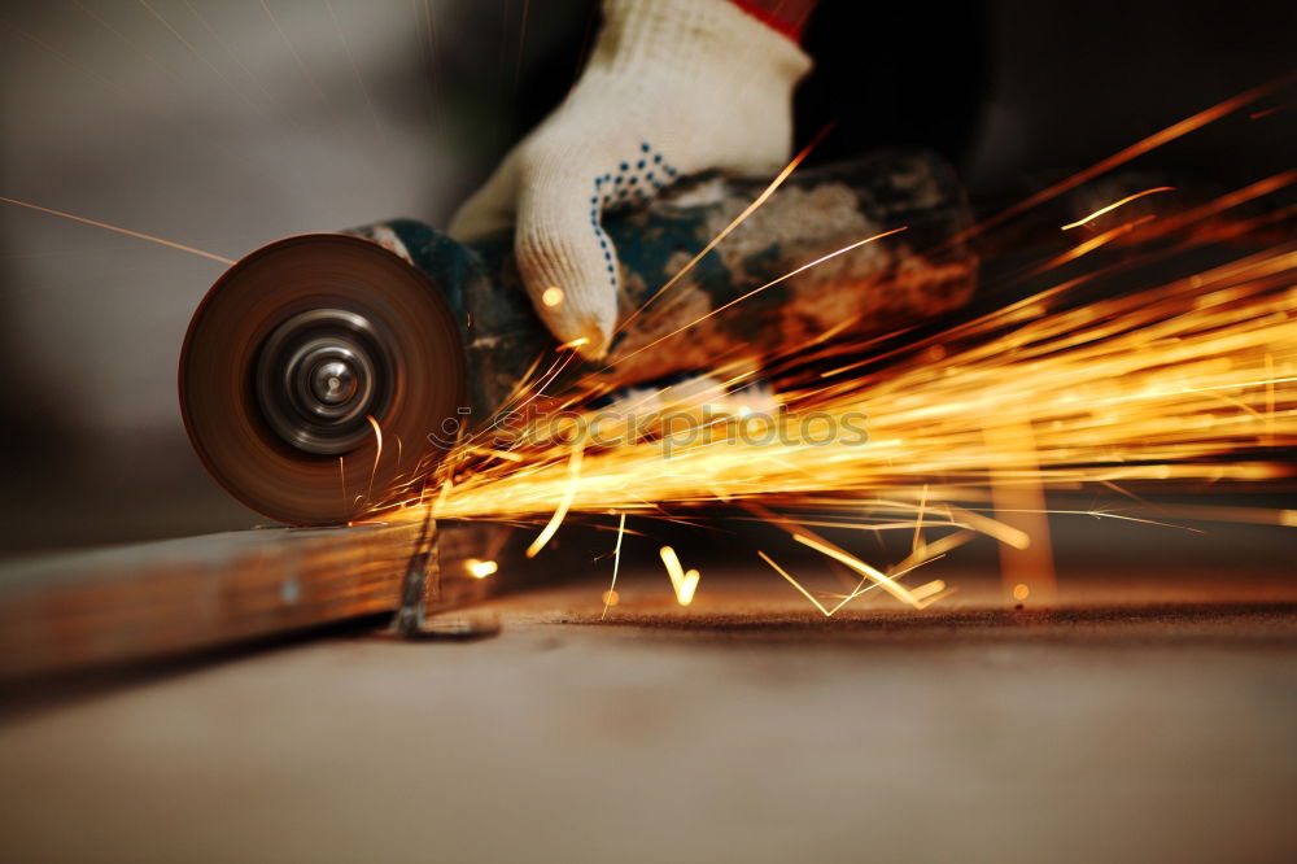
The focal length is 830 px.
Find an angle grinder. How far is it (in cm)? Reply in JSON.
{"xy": [464, 321], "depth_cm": 33.2}
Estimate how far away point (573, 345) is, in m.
0.348
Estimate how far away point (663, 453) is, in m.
0.360
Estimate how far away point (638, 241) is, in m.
0.371
